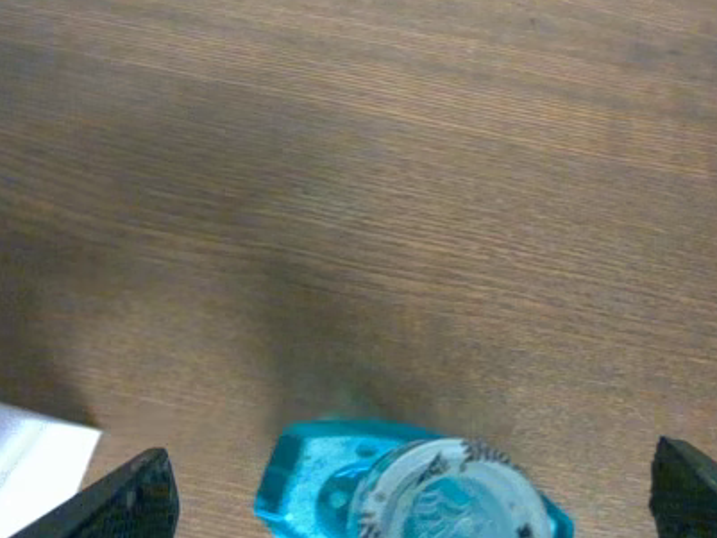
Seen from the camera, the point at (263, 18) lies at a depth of 34.4 cm.
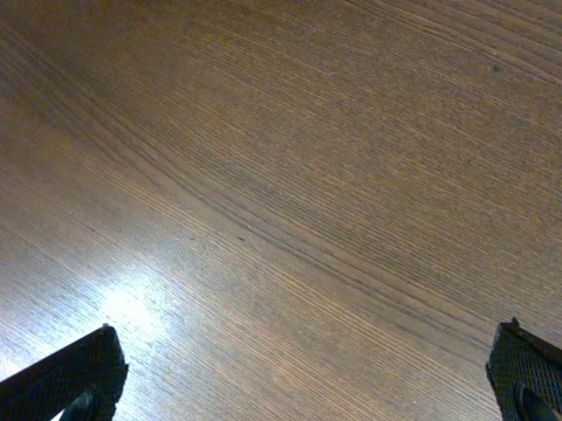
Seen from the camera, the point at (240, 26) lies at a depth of 26.9 cm.
